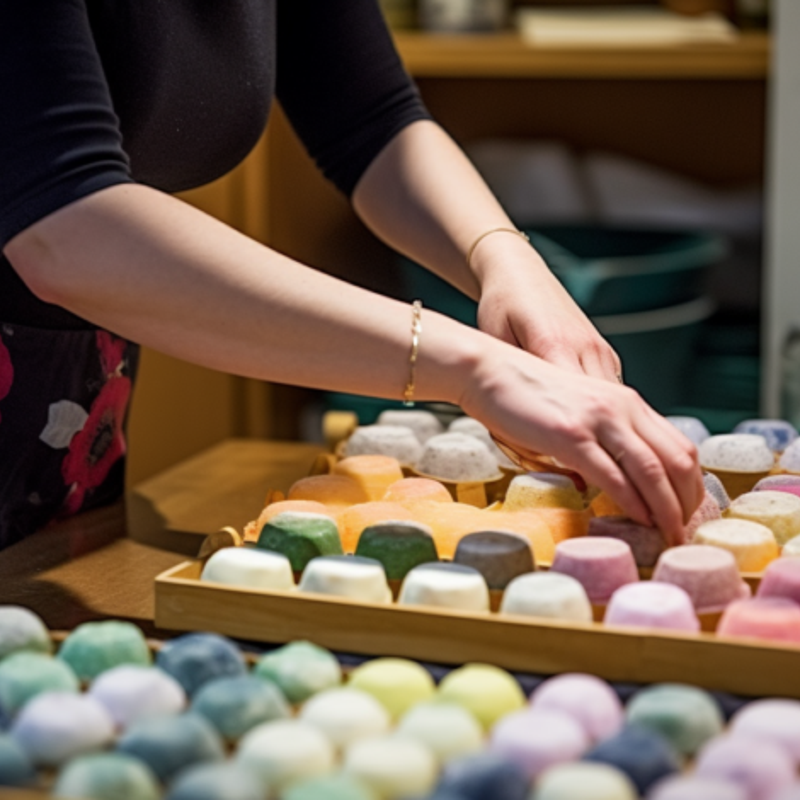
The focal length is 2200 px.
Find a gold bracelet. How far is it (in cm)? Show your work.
Location: (414, 354)
Edge pixels: (409, 404), (417, 300)
Span in the image = sqrt((417 - 409)^2 + (404 - 300)^2) = 104 px
Real span ≈ 6.4 cm
Distance from the camera = focal length * real span / span in the image = 2200 * 6.4 / 104 = 135.4 cm
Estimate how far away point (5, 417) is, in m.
1.504
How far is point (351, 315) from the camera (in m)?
1.323
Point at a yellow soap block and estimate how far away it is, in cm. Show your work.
Location: (394, 683)
Edge pixels: (349, 676), (433, 691)
Span in the image = sqrt((433 - 349)^2 + (691 - 676)^2) = 85 px
Real span ≈ 4.5 cm
Distance from the camera = focal length * real span / span in the image = 2200 * 4.5 / 85 = 116.5 cm
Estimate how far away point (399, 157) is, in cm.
172.9
